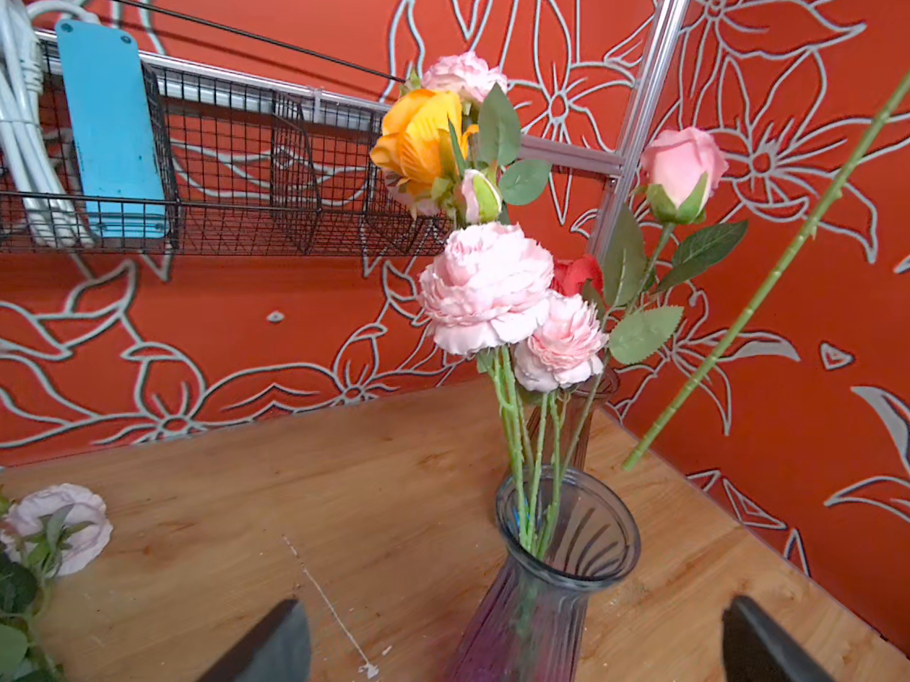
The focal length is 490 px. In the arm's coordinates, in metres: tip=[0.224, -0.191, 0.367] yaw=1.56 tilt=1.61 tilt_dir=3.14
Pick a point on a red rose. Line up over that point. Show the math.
Red rose: at (581, 269)
Going straight down, the gripper lands: below the image
Offset right in the image ≈ 0.061 m
Offset up in the image ≈ 0.308 m
Image right, in the arm's axes = (cos(yaw), sin(yaw)) = (cos(1.56), sin(1.56)) = (0.011, 1.000)
Image up, in the arm's axes = (-sin(yaw), cos(yaw)) = (-1.000, 0.011)
Move = offset right × image right + offset up × image up = 0.061 × (0.011, 1.000) + 0.308 × (-1.000, 0.011) = (-0.307, 0.064) m
Goal = tip + move = (0.224, -0.191) + (-0.307, 0.064) = (-0.083, -0.127) m
Distance to move = √((-0.307)² + 0.064²) = 0.314 m
Already lined up (within 0.02 m)? 0.314 ≥ 0.02, so no
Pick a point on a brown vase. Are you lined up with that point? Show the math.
Brown vase: at (532, 426)
Going straight down, the gripper lands: below the image
Offset right in the image ≈ 0.045 m
Offset up in the image ≈ 0.247 m
Image right, in the arm's axes = (cos(yaw), sin(yaw)) = (cos(1.56), sin(1.56)) = (0.011, 1.000)
Image up, in the arm's axes = (-sin(yaw), cos(yaw)) = (-1.000, 0.011)
Move = offset right × image right + offset up × image up = 0.045 × (0.011, 1.000) + 0.247 × (-1.000, 0.011) = (-0.247, 0.048) m
Goal = tip + move = (0.224, -0.191) + (-0.247, 0.048) = (-0.023, -0.143) m
Distance to move = √((-0.247)² + 0.048²) = 0.252 m
Lined up (within 0.02 m)? 0.252 ≥ 0.02, so no
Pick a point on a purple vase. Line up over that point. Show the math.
Purple vase: at (508, 681)
Going straight down, the gripper lands: below the image
Offset right in the image ≈ 0.060 m
Offset up in the image ≈ 0.156 m
Image right, in the arm's axes = (cos(yaw), sin(yaw)) = (cos(1.56), sin(1.56)) = (0.011, 1.000)
Image up, in the arm's axes = (-sin(yaw), cos(yaw)) = (-1.000, 0.011)
Move = offset right × image right + offset up × image up = 0.060 × (0.011, 1.000) + 0.156 × (-1.000, 0.011) = (-0.155, 0.062) m
Goal = tip + move = (0.224, -0.191) + (-0.155, 0.062) = (0.069, -0.129) m
Distance to move = √((-0.155)² + 0.062²) = 0.167 m
Already lined up (within 0.02 m)? 0.167 ≥ 0.02, so no
